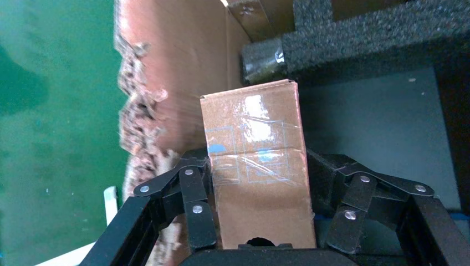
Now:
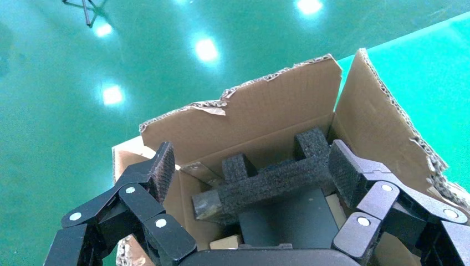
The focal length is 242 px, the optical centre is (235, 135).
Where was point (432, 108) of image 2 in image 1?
out of view
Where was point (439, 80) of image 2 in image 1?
out of view
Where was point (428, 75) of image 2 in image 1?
out of view
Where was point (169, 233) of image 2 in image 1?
on the gripper
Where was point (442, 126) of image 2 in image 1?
out of view
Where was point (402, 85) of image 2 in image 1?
out of view
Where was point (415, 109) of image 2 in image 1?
out of view
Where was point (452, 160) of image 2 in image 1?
out of view
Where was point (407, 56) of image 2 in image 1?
out of view
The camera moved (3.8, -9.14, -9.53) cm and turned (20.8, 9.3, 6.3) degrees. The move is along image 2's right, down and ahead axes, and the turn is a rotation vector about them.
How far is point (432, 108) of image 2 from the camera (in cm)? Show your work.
Match in image 1: out of view, so can't triangulate
Estimated depth ≈ 39.3 cm
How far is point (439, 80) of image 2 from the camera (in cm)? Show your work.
Match in image 1: out of view, so can't triangulate
Estimated depth ≈ 40.4 cm
